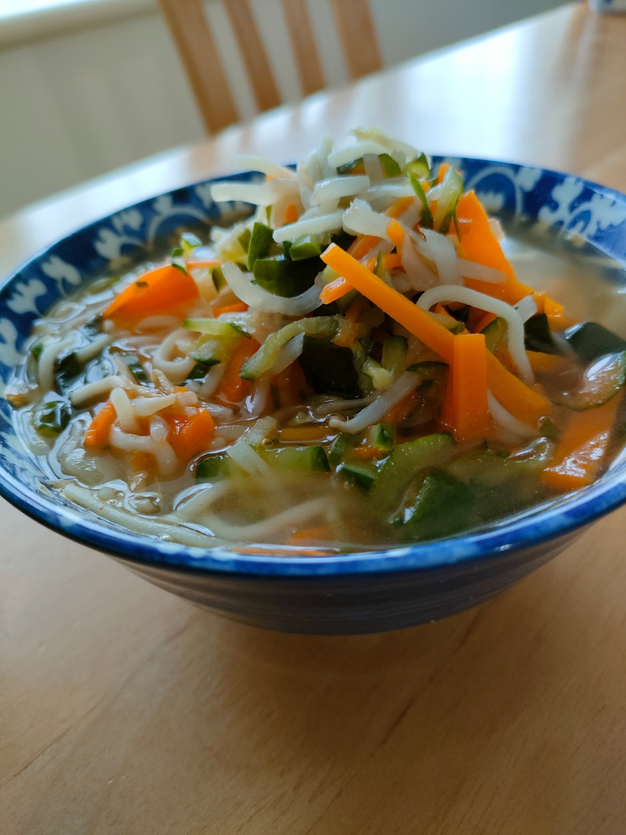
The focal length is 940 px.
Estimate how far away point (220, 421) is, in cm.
24.0
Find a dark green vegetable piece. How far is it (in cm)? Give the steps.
Pixel: (409, 466)
Opposite edges: (374, 499), (446, 432)
Span in pixels = sqrt((446 - 374)^2 + (499 - 432)^2) = 98 px
Real span ≈ 2.2 cm
Depth = focal length * real span / span in pixels = 940 * 2.2 / 98 = 21.1 cm
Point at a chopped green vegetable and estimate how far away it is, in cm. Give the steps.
Pixel: (283, 338)
Opposite edges: (239, 375), (337, 315)
Span in pixels = sqrt((337 - 239)^2 + (375 - 315)^2) = 115 px
Real span ≈ 2.8 cm
Depth = focal length * real span / span in pixels = 940 * 2.8 / 115 = 22.9 cm
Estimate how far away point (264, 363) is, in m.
0.233
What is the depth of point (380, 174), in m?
0.251
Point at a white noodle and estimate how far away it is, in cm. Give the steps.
Pixel: (135, 519)
Opposite edges: (60, 491), (213, 546)
Span in pixels = sqrt((213 - 60)^2 + (546 - 491)^2) = 163 px
Real span ≈ 3.7 cm
Depth = focal length * real span / span in pixels = 940 * 3.7 / 163 = 21.3 cm
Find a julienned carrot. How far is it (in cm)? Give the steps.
Pixel: (436, 334)
Opposite edges: (324, 252), (543, 414)
Span in pixels = sqrt((543 - 324)^2 + (414 - 252)^2) = 272 px
Real span ≈ 6.4 cm
Depth = focal length * real span / span in pixels = 940 * 6.4 / 272 = 22.1 cm
